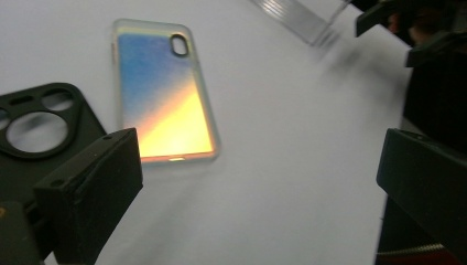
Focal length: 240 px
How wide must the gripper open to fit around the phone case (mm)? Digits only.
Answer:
74
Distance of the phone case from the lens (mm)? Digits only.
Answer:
200
